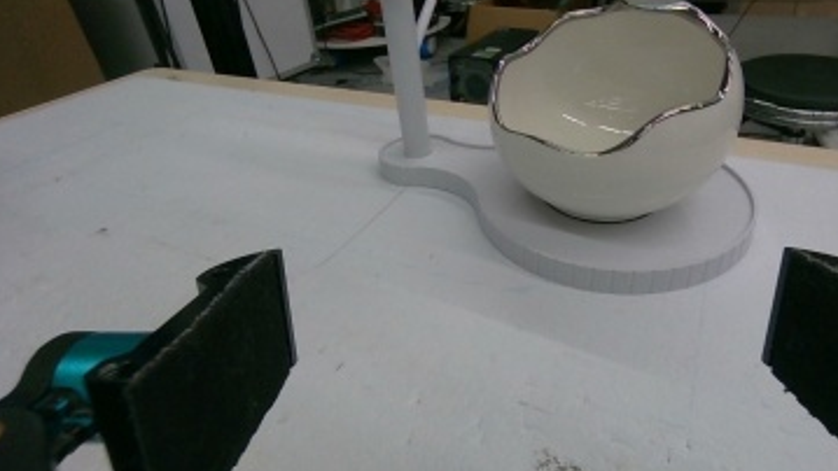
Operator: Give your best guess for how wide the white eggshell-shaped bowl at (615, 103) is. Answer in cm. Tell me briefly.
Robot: The white eggshell-shaped bowl at (615, 103) measures 12.3 cm across.
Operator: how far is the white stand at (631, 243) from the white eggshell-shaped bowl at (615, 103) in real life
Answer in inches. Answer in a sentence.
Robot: The estimated distance from the white stand at (631, 243) to the white eggshell-shaped bowl at (615, 103) is 3.7 in.
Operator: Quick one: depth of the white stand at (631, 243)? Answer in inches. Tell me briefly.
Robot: The depth of the white stand at (631, 243) is 10.8 in.
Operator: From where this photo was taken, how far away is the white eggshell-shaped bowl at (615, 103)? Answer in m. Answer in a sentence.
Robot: The z-distance from the camera to the white eggshell-shaped bowl at (615, 103) is 0.312 m.
